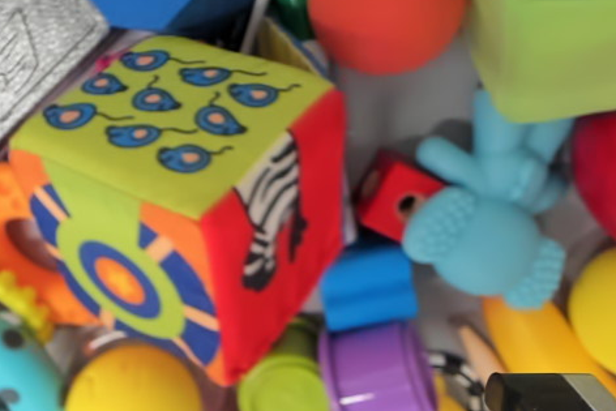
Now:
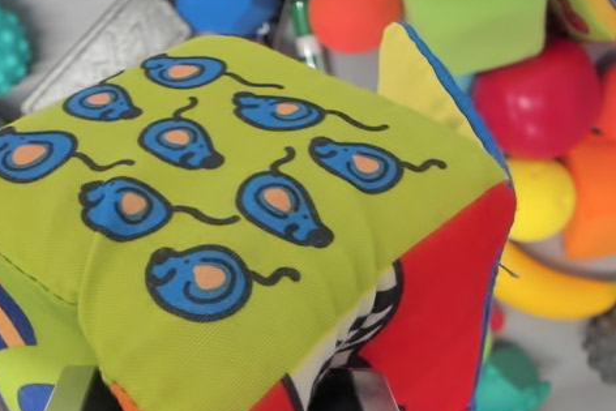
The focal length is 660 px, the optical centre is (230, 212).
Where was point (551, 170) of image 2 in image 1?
out of view
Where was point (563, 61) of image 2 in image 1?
out of view
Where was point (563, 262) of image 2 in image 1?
out of view
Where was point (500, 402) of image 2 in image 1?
out of view
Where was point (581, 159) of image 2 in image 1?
out of view
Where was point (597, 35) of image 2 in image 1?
out of view
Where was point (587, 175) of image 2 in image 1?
out of view
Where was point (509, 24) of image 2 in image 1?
out of view
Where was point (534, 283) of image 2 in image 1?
out of view
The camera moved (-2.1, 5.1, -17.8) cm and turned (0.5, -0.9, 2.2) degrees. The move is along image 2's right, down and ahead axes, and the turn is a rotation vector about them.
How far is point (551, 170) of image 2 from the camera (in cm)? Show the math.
Same point in image 1: out of view, so can't triangulate
Estimated depth ≈ 45.3 cm
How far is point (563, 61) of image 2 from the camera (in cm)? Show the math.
Same point in image 1: out of view, so can't triangulate
Estimated depth ≈ 42.0 cm
